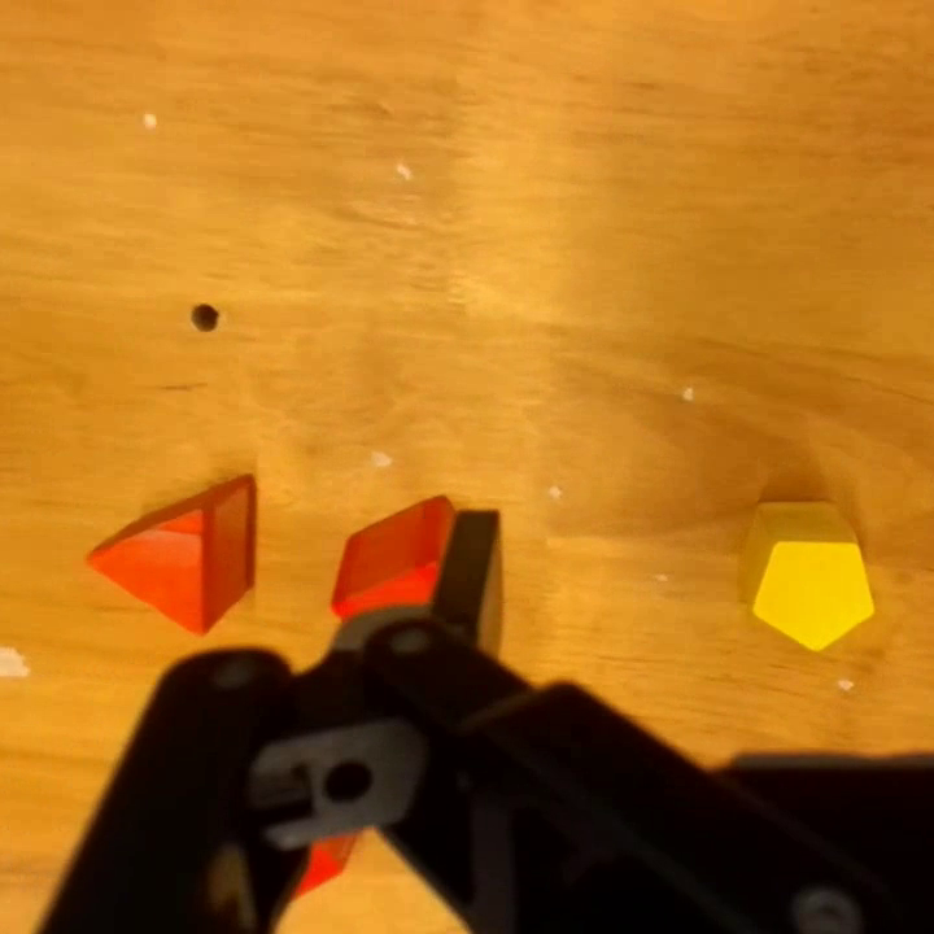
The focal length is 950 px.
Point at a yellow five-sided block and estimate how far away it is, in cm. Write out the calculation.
Location: (807, 594)
Edge pixels: (807, 502), (807, 647)
Size in pixels = 647 - 502 = 145 px
True size ~ 5.1 cm
Distance = focal length * true size / size in pixels = 950 * 5.1 / 145 = 33.4 cm
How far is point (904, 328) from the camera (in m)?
0.326
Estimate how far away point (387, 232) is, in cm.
32.3
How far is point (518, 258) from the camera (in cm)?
32.4
